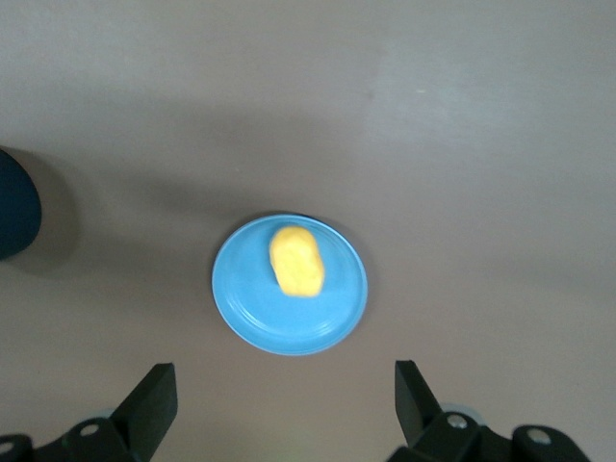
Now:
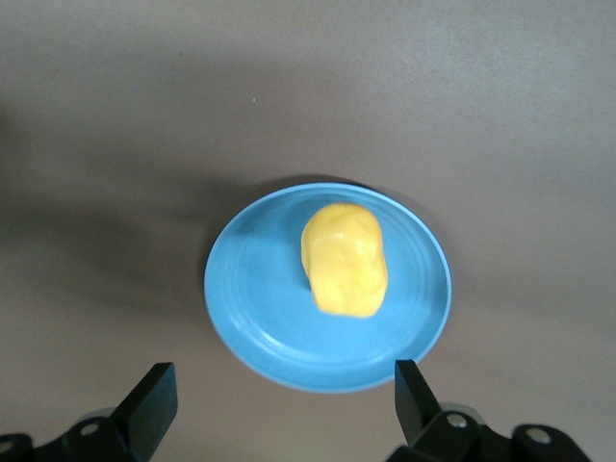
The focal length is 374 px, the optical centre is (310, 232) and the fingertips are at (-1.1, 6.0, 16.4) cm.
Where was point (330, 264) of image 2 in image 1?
[286, 262]
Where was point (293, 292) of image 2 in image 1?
[268, 286]
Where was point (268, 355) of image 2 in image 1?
[255, 331]
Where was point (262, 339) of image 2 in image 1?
[250, 320]
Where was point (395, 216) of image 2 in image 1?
[326, 233]
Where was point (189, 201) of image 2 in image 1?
[199, 230]
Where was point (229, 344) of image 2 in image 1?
[230, 324]
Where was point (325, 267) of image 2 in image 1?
[283, 264]
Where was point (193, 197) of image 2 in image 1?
[202, 227]
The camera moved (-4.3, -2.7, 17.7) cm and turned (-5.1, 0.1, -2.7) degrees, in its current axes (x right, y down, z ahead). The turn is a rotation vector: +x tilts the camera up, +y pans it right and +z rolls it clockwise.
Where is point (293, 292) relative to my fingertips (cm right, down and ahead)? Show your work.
Same point in image 1: (268, 286)
Lens distortion: small
Without the rotation = (268, 286) rotated by (5.1, -0.1, 2.7) degrees = (266, 250)
Shift in y = 250 - 292 = -42 px
Pixels from centre = 250 - 232 = 18 px
Depth = (focal length * move down - pixels from centre * move ahead) / shift = (374 * (-2.7) - 18 * 17.7) / (-42) = (-1009.8 - 318.6) / (-42) = -1328.4 / (-42) = 31.6 cm
Right of the camera = (x - centre x) * depth / focal length = (293 - 310) * 31.6 / 374 = -1.4 cm
Down from the camera = (y - centre y) * depth / focal length = (292 - 232) * 31.6 / 374 = 5.1 cm
Offset = (right, down, depth) - fingertips = (-1.4, 5.1, 31.6) - (-1.1, 6.0, 16.4) = (-0.3, -0.9, 15.2) cm
Would the fingertips close on that exact spot? no
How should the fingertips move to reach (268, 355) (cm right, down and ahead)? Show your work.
Same point in image 1: (255, 331)
Lens distortion: small
Without the rotation = (255, 331) rotated by (5.1, -0.1, 2.7) degrees = (252, 293)
Shift in y = 293 - 355 = -62 px
Pixels from centre = 293 - 232 = 61 px
Depth = (focal length * move down - pixels from centre * move ahead) / shift = (374 * (-2.7) - 61 * 17.7) / (-62) = (-1009.8 - 1079.7) / (-62) = -2089.5 / (-62) = 33.7 cm
Right of the camera = (x - centre x) * depth / focal length = (268 - 310) * 33.7 / 374 = -3.8 cm
Down from the camera = (y - centre y) * depth / focal length = (355 - 232) * 33.7 / 374 = 11.1 cm
Offset = (right, down, depth) - fingertips = (-3.8, 11.1, 33.7) - (-1.1, 6.0, 16.4) = (-2.7, 5.1, 17.3) cm
Would the fingertips close on that exact spot? no
